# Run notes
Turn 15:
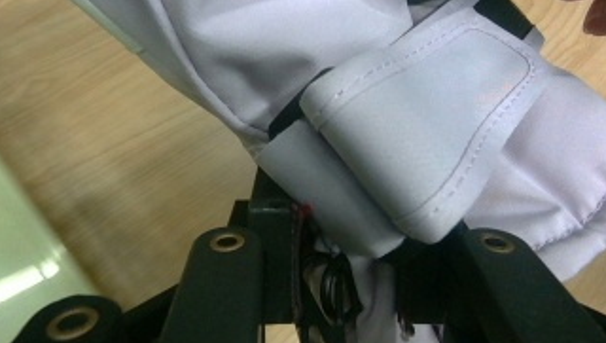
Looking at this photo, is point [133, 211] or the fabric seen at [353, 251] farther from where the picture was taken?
point [133, 211]
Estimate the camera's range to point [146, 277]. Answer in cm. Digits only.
22.8
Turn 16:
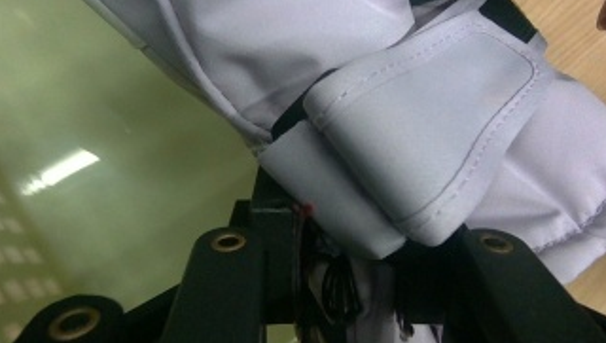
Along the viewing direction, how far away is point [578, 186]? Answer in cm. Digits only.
10.8
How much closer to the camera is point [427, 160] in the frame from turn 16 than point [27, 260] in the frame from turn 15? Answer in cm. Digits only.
14.4
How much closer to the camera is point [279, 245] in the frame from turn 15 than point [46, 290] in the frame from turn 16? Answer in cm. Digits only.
7.8
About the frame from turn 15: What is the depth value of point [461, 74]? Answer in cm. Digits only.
9.8
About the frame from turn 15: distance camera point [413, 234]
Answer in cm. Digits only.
7.6
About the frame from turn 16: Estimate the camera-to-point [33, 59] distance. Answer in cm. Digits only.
19.9
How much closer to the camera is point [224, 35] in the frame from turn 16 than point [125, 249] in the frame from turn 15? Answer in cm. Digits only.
14.8
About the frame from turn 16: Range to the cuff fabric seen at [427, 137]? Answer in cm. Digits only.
7.9
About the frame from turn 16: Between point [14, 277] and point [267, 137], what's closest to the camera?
point [267, 137]
